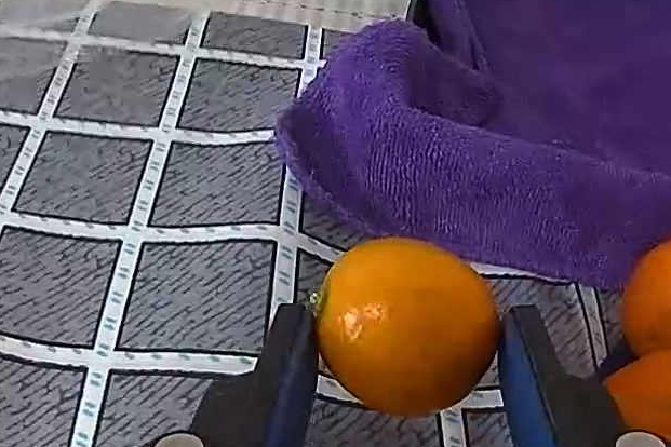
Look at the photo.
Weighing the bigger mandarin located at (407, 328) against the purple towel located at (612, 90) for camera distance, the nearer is the bigger mandarin.
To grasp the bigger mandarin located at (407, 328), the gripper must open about 3.2 centimetres.
